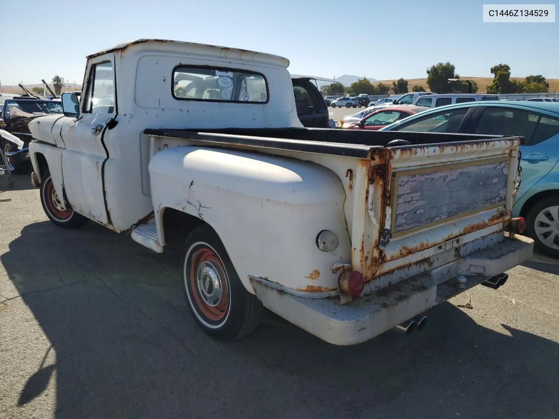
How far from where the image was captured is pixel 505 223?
10.8ft

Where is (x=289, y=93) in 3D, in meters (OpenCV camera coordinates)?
(0.11, -1.35, 4.96)

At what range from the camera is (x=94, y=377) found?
268 cm

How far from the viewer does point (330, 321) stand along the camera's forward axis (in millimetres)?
2109

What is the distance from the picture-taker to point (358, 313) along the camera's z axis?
2.18m

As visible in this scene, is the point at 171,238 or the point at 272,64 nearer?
the point at 171,238

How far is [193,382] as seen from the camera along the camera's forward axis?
264 centimetres

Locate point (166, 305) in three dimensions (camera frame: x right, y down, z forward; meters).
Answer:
(-0.96, 0.82, 3.64)

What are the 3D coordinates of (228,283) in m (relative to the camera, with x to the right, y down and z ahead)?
(-0.34, 0.49, 2.84)

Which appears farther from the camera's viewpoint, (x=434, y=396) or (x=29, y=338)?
(x=29, y=338)

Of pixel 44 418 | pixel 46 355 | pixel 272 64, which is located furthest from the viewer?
pixel 272 64

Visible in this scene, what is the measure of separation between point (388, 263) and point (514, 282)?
2510 millimetres

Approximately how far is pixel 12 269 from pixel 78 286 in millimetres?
933

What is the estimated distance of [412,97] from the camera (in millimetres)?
24703

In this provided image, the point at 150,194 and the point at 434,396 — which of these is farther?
the point at 150,194

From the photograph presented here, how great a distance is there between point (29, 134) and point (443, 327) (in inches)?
399

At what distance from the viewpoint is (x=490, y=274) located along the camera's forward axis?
2904 millimetres

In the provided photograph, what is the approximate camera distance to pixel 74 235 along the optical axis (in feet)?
17.8

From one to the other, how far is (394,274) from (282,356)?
1.01 m

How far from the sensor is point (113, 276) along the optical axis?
423 cm

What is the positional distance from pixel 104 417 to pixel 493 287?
8.78ft

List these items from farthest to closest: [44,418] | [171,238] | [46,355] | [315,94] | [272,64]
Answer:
1. [315,94]
2. [272,64]
3. [171,238]
4. [46,355]
5. [44,418]

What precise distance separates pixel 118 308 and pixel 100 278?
2.36ft
